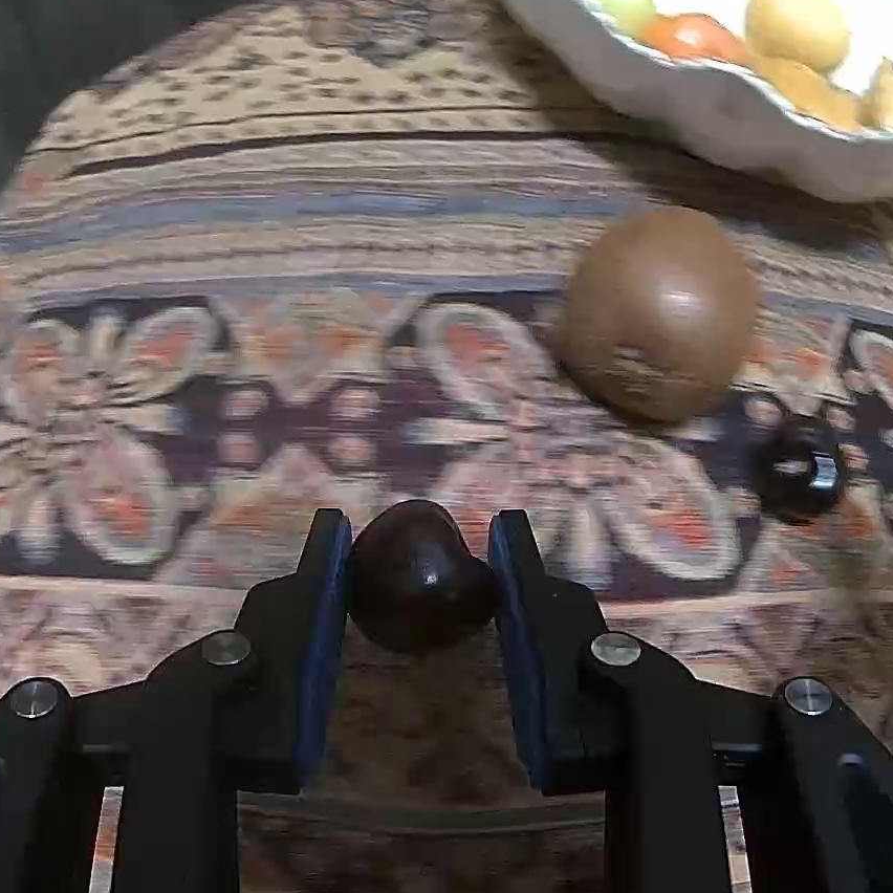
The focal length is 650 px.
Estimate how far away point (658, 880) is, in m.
0.04
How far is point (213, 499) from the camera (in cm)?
16.6
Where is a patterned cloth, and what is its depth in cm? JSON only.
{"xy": [271, 265], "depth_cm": 21.4}
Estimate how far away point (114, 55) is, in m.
0.35
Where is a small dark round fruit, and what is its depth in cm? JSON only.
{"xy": [417, 592], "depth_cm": 10.0}
